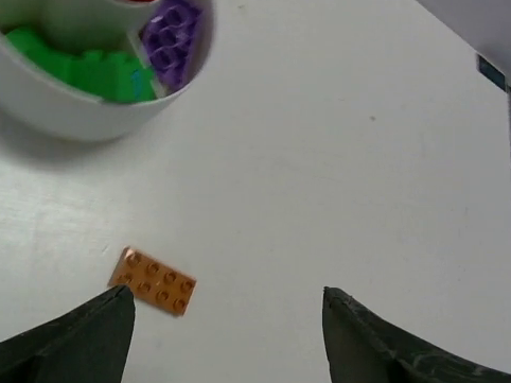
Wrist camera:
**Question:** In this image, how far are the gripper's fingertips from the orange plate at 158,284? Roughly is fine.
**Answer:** Approx. 7 inches

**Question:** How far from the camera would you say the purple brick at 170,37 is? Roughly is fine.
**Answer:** Approx. 10 inches

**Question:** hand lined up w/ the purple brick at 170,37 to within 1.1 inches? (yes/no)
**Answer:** No

